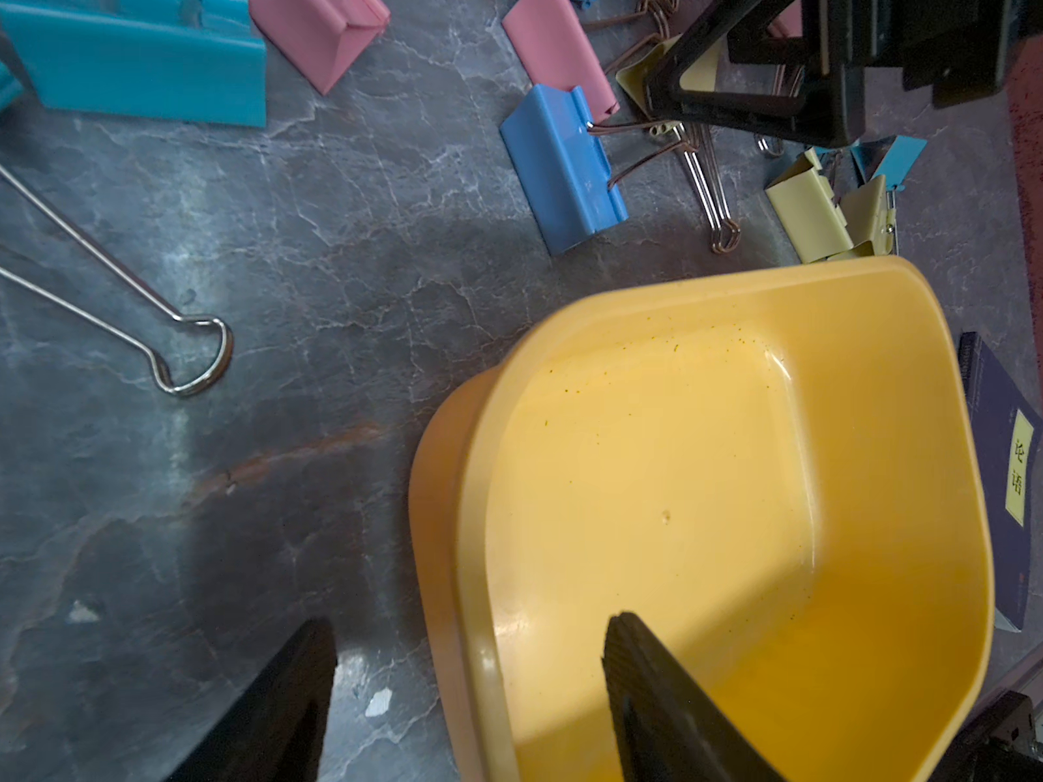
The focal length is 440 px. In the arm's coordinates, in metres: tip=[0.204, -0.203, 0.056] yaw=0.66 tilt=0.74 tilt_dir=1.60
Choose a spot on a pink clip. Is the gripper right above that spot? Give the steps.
Pink clip: pixel (547, 55)
Where the gripper would land: (399, 574)
Offset right in the picture ~ 0.055 m
Offset up in the picture ~ 0.178 m
Picture right, in the arm's axes = (cos(yaw), sin(yaw)) = (cos(0.66), sin(0.66)) = (0.790, 0.613)
Picture up, in the arm's axes = (-sin(yaw), cos(yaw)) = (-0.613, 0.790)
Move = offset right * picture right + offset up * picture up = 0.055 * (0.790, 0.613) + 0.178 * (-0.613, 0.790) = (-0.066, 0.174) m
Target = tip + move = (0.204, -0.203) + (-0.066, 0.174) = (0.138, -0.029) m
Distance to move = sqrt((-0.066)**2 + 0.174**2) = 0.186 m
Lined up (within 0.02 m)? 0.186 >= 0.02, so no
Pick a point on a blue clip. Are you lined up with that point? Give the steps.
Blue clip: pixel (143, 58)
Where the gripper would land: (399, 574)
Offset right in the picture ~ -0.070 m
Offset up in the picture ~ 0.124 m
Picture right, in the arm's axes = (cos(yaw), sin(yaw)) = (cos(0.66), sin(0.66)) = (0.790, 0.613)
Picture up, in the arm's axes = (-sin(yaw), cos(yaw)) = (-0.613, 0.790)
Move = offset right * picture right + offset up * picture up = -0.070 * (0.790, 0.613) + 0.124 * (-0.613, 0.790) = (-0.131, 0.055) m
Target = tip + move = (0.204, -0.203) + (-0.131, 0.055) = (0.073, -0.148) m
Distance to move = sqrt((-0.131)**2 + 0.055**2) = 0.142 m
Lined up (within 0.02 m)? 0.142 >= 0.02, so no
